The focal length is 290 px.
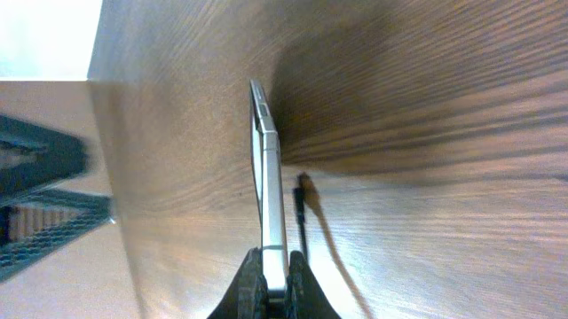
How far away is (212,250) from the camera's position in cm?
34.7

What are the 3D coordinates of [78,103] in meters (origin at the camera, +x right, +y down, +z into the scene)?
(-0.586, -0.160, 0.824)

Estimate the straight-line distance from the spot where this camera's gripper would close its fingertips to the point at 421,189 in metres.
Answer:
0.086

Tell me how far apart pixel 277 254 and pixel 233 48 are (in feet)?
0.681

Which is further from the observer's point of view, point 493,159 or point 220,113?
point 220,113

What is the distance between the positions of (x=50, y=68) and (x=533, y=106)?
3.175ft

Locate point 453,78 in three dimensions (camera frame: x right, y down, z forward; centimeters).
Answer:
(7.5, -3.5, 12.3)

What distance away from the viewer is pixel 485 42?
113 millimetres

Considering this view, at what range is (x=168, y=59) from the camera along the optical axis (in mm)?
360

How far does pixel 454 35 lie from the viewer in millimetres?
121

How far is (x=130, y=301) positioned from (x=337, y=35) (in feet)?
3.038

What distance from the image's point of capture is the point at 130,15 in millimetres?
449

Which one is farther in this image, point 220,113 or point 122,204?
point 122,204

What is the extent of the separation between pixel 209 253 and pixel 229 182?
0.121 metres

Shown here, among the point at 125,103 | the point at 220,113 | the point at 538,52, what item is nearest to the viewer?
the point at 538,52

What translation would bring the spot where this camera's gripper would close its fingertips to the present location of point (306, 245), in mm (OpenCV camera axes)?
(19, 30, 120)

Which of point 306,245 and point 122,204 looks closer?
point 306,245

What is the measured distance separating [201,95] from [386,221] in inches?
8.97

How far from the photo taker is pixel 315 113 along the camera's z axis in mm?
187

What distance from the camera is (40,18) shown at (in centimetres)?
56.1

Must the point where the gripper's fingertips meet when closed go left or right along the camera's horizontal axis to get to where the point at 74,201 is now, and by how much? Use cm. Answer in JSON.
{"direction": "left", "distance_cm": 14.1}

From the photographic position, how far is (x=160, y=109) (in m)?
0.408

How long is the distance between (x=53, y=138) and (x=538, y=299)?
0.210 m

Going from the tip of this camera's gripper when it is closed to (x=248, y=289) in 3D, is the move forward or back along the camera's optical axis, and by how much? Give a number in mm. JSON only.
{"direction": "back", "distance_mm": 28}

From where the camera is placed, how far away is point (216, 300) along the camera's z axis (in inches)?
14.39

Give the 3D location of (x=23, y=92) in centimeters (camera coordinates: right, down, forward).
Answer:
(-68.9, -17.7, 76.2)

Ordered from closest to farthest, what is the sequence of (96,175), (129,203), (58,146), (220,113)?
(58,146) < (220,113) < (129,203) < (96,175)
